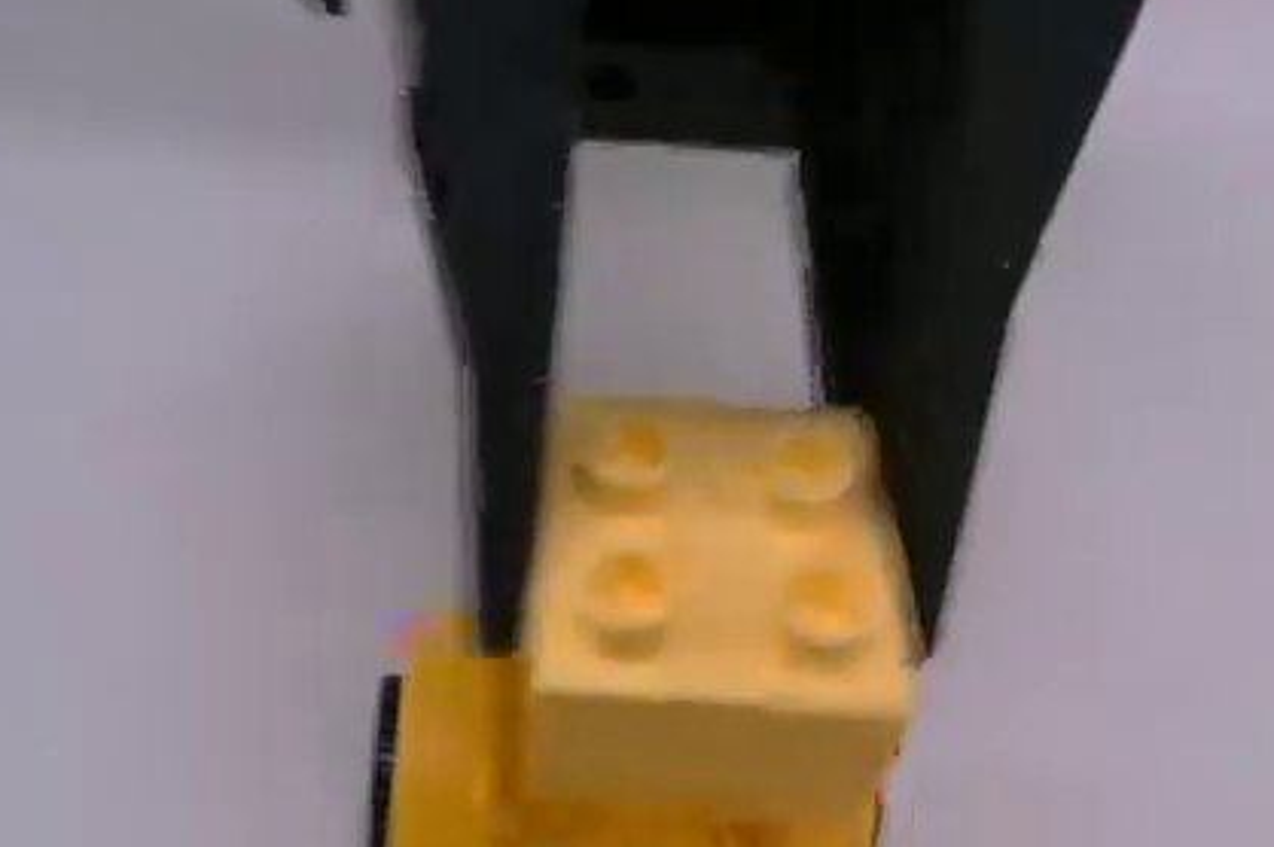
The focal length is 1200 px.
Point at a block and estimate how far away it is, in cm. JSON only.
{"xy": [720, 620], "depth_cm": 10.6}
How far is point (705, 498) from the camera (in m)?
0.114
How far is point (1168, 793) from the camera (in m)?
0.180
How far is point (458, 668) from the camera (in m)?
0.142
